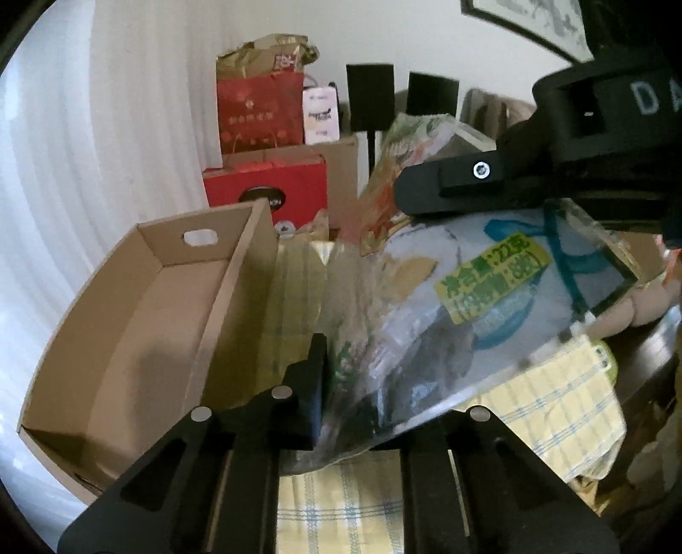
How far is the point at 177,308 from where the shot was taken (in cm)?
29.5

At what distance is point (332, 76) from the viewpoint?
2.654 ft

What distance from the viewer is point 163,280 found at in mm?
343

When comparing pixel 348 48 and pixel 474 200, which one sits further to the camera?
pixel 348 48

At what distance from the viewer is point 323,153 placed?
2.179ft

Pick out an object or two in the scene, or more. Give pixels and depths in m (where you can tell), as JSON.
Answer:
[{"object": "empty cardboard box", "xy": [141, 307], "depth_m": 0.301}, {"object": "checked cloth", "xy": [563, 401]}]

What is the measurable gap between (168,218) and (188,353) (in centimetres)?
22.7

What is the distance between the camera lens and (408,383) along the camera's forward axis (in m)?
0.066

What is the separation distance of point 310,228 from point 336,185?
0.492ft

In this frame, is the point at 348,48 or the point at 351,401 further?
the point at 348,48

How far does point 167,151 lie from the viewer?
347 mm

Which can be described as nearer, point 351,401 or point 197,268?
point 351,401

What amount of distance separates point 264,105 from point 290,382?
701mm

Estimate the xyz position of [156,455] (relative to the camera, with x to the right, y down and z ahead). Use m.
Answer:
(-0.049, 0.048, 0.045)

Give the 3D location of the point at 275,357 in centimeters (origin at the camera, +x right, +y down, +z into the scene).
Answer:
(-6.8, 8.9, 26.5)

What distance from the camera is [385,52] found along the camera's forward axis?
74.6 cm

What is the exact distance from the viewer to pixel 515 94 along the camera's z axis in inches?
32.04

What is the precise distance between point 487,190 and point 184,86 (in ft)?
1.773
